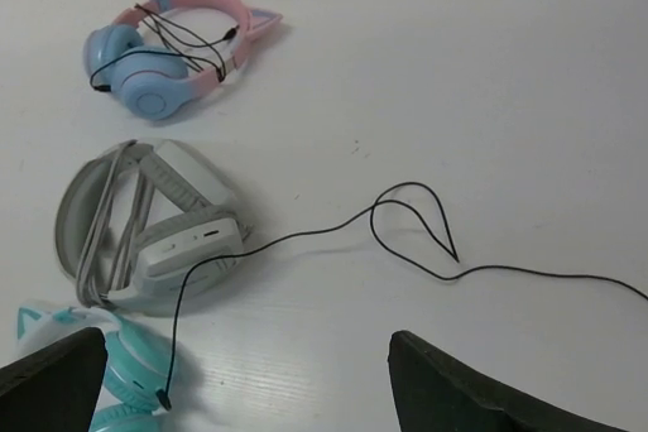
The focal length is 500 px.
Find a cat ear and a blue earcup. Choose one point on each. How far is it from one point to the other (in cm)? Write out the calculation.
Cat ear: at (265, 20), depth ≈ 59.0 cm
Blue earcup: at (147, 81), depth ≈ 54.8 cm
Gap across the image ≈ 15.9 cm
Depth gap = 59.0 - 54.8 = 4.2 cm
Total distance = sqrt(gap across the image^2 + depth gap^2) = sqrt(15.9^2 + 4.2^2) = 16.4 cm
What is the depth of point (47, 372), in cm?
11.1
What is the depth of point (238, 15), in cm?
61.5
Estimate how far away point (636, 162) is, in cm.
46.1
